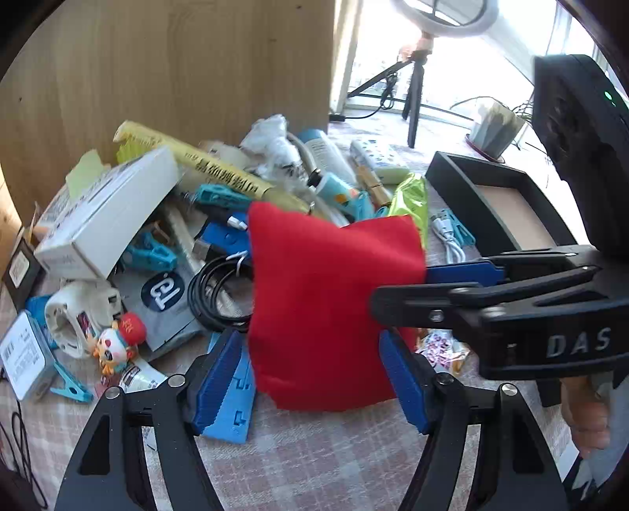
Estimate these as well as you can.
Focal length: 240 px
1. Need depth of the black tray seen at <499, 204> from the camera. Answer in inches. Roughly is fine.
12
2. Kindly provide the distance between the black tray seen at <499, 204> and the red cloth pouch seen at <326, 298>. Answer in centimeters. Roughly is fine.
37
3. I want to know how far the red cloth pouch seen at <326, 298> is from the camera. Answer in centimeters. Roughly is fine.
12
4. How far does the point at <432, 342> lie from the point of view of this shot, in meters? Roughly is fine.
0.17
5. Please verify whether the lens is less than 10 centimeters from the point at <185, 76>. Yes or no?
no
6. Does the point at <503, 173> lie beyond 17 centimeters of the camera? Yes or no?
yes
